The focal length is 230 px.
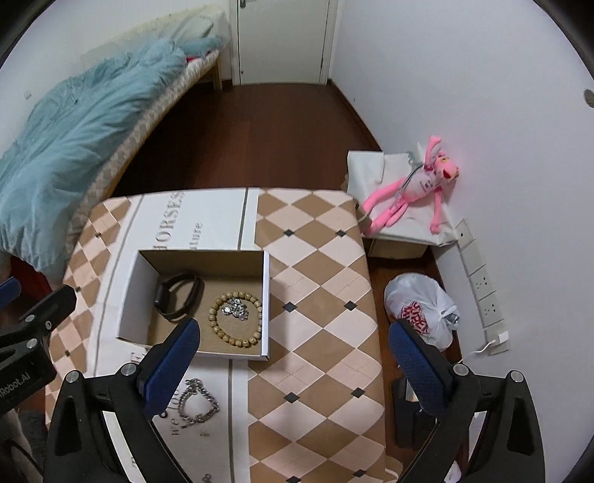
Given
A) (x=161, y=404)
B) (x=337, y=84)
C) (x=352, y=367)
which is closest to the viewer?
(x=161, y=404)

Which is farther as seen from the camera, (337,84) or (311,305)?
(337,84)

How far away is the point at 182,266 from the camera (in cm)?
28.8

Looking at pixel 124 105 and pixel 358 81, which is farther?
pixel 358 81

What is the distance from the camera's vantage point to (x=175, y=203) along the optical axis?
1.286 feet

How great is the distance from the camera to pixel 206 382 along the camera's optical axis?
0.775 ft

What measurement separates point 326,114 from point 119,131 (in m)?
1.442

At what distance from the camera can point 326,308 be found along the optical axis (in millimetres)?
304

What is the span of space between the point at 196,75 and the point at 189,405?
5.134 ft

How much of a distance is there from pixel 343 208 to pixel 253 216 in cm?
15.8

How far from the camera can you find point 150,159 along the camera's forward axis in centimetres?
116.8

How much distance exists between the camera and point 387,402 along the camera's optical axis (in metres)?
0.588

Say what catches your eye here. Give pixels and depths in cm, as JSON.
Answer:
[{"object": "looped strap", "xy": [179, 295], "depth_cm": 29.5}, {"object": "tabletop", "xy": [318, 299], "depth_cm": 31.1}, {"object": "pink plush toy", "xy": [412, 190], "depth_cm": 72.8}]

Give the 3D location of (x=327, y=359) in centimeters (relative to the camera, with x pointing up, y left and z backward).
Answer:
(-14.9, -3.9, -26.5)

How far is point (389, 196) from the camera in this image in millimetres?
782

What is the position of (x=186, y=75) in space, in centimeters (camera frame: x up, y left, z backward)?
(94.0, 60.9, -94.8)

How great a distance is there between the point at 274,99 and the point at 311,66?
63.9cm

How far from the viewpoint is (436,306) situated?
0.597 meters
